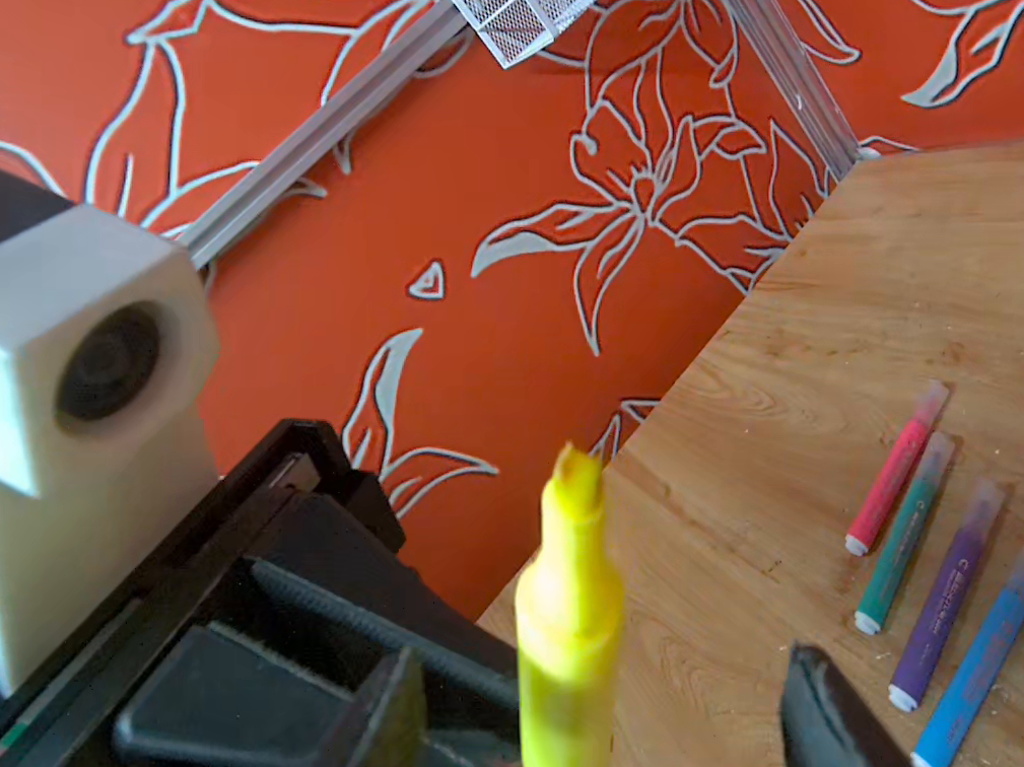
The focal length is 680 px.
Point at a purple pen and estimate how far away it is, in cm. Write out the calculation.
Location: (967, 548)
Endpoints: (899, 708), (994, 485)
Size in the image = √((994 - 899)² + (708 - 485)²) = 242 px
Physical size ≈ 13.5 cm
Depth = focal length × physical size / size in the image = 680 × 13.5 / 242 = 37.9 cm
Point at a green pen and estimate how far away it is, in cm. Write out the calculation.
Location: (934, 468)
Endpoints: (865, 632), (946, 437)
Size in the image = √((946 - 865)² + (632 - 437)²) = 211 px
Physical size ≈ 13.6 cm
Depth = focal length × physical size / size in the image = 680 × 13.6 / 211 = 43.8 cm
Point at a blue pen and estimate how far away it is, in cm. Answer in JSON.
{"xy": [981, 666], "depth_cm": 34.6}
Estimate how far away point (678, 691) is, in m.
0.469
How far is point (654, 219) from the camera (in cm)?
79.6
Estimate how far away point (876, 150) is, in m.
0.853
